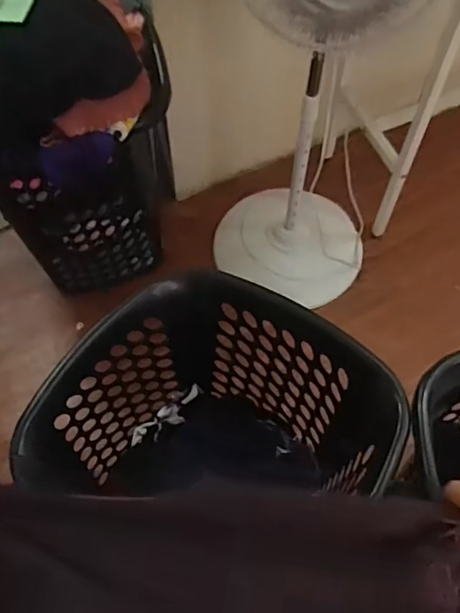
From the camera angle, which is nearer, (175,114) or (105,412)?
(105,412)

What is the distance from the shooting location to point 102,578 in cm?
43.5

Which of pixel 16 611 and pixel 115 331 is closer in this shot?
pixel 16 611

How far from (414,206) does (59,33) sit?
2.767ft

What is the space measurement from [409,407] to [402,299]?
2.109 ft

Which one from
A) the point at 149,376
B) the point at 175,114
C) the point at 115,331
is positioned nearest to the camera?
the point at 115,331

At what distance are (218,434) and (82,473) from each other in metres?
0.218

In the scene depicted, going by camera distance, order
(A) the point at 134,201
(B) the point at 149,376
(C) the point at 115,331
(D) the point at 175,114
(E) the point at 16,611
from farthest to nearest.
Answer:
(D) the point at 175,114 → (A) the point at 134,201 → (B) the point at 149,376 → (C) the point at 115,331 → (E) the point at 16,611

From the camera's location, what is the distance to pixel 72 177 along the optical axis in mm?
921

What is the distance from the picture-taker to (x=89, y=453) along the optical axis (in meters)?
0.717

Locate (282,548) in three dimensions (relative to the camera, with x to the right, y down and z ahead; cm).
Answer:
(4.7, 21.6, 42.9)

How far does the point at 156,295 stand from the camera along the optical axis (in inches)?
26.80

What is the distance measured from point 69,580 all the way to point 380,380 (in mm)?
420

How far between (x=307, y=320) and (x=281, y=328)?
40 millimetres

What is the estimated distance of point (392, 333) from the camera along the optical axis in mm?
1160

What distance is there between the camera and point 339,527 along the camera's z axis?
17.33 inches

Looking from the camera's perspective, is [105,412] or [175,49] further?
[175,49]

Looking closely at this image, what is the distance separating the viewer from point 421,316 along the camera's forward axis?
119.3 centimetres

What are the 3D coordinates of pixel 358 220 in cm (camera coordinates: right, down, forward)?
(31.1, -18.9, 135.9)

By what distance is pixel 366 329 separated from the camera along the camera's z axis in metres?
1.168

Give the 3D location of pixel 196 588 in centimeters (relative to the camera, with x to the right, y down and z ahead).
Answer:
(-2.9, 24.5, 41.1)

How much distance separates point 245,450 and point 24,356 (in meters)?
0.565

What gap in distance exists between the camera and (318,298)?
1.219m
